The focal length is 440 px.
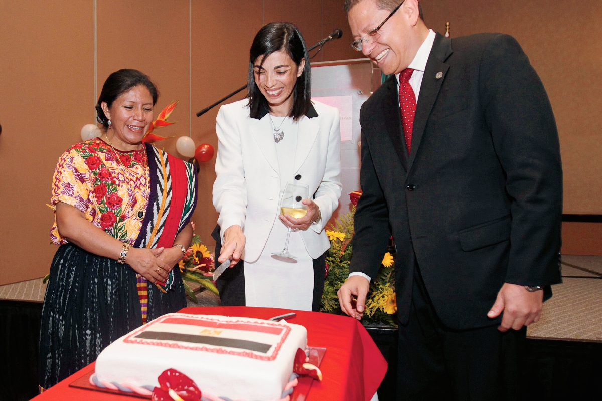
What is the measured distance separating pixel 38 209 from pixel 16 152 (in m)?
0.44

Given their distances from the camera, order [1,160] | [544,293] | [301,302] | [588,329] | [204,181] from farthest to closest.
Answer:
[204,181]
[1,160]
[588,329]
[301,302]
[544,293]

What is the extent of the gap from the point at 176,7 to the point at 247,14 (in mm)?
1336

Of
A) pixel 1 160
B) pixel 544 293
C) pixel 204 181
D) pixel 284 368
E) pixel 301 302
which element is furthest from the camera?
pixel 204 181

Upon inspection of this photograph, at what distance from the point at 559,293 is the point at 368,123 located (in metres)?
2.50

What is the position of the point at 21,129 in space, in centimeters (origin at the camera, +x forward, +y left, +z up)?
(306, 193, 49)

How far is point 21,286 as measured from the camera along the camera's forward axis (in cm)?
288

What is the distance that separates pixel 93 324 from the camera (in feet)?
5.60

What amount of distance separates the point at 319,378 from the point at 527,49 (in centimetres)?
674

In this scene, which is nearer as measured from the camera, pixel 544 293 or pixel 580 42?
pixel 544 293

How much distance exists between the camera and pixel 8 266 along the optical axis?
9.94 feet

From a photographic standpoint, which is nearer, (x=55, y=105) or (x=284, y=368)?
(x=284, y=368)

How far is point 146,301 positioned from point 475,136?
1.43 meters

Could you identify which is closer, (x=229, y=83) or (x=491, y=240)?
(x=491, y=240)

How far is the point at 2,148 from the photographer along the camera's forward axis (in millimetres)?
2951

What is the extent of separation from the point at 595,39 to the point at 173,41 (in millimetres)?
5475

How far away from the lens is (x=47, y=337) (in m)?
1.71

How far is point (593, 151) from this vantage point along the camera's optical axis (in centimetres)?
602

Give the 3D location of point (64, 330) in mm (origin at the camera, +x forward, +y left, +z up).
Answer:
(1705, 912, -500)

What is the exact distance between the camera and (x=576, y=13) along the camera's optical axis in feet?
19.7

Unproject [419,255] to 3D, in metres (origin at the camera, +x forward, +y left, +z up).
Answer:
(1.16, -0.31, -0.15)

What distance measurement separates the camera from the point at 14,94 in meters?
2.99

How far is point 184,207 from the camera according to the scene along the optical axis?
6.59ft
